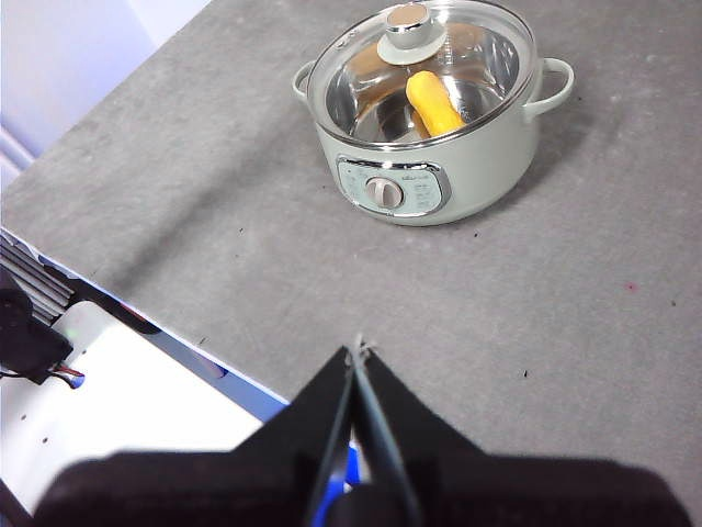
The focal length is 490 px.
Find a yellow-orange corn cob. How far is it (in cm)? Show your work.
Pixel: (433, 102)
Edge pixels: (417, 111), (448, 95)
Apparent size = sqrt((448 - 417)^2 + (111 - 95)^2) = 35 px
Actual size: about 3.8 cm
Depth = focal length * actual size / apparent size = 490 * 3.8 / 35 = 53.2 cm
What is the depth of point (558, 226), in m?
0.52
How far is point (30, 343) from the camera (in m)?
0.53
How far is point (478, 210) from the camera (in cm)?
52.4
